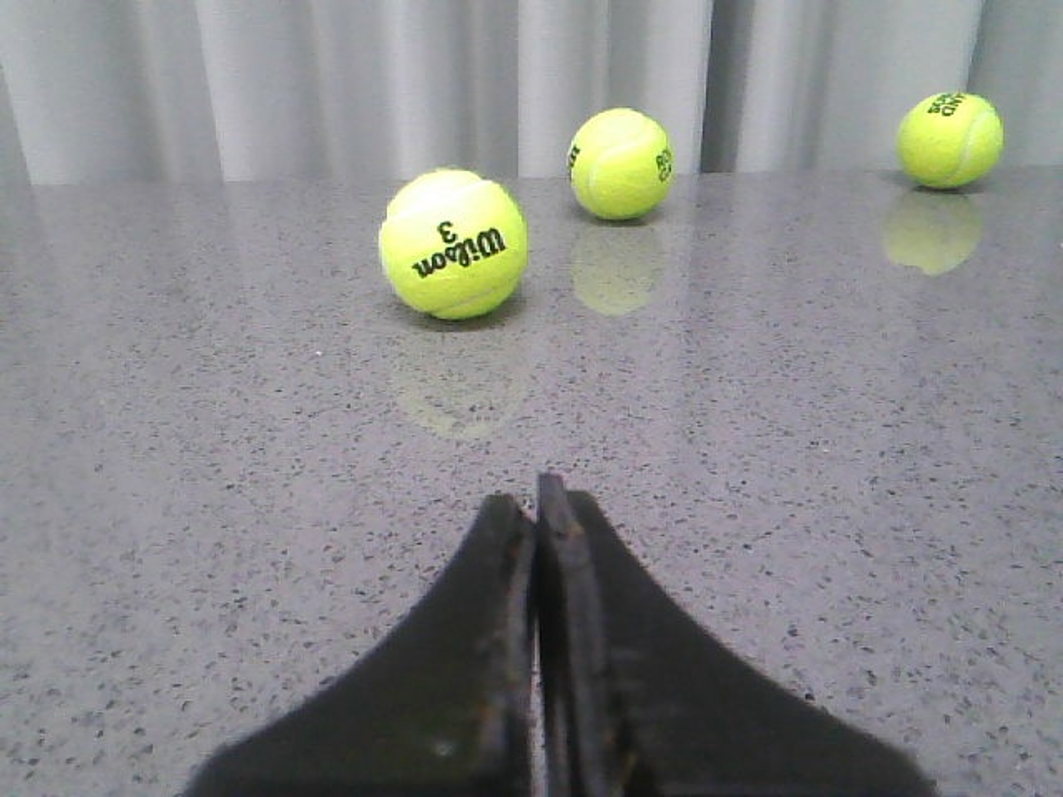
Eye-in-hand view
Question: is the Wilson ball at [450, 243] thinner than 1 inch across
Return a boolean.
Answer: False

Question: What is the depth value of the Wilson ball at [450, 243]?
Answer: Roughly 14.1 inches.

